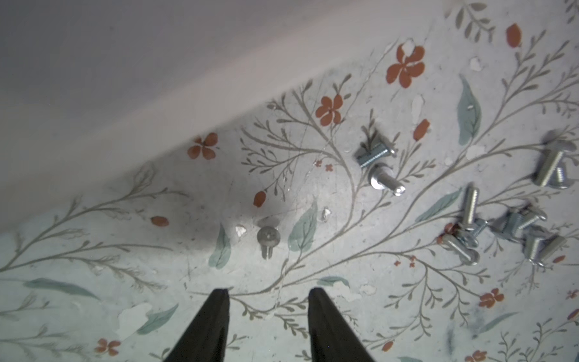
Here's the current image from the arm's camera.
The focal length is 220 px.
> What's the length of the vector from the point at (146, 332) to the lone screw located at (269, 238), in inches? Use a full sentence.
The point at (146, 332) and the lone screw located at (269, 238) sit about 3.6 inches from each other.
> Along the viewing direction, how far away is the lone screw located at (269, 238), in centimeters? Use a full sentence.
The lone screw located at (269, 238) sits 11.5 centimeters from the camera.
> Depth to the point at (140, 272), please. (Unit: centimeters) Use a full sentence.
Measured from the camera, the point at (140, 272) is 10.9 centimeters away.
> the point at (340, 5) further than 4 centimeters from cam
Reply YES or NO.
YES
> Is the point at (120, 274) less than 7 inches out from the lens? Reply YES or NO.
YES
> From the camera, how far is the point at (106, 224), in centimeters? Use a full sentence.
Measured from the camera, the point at (106, 224) is 9.7 centimeters away.
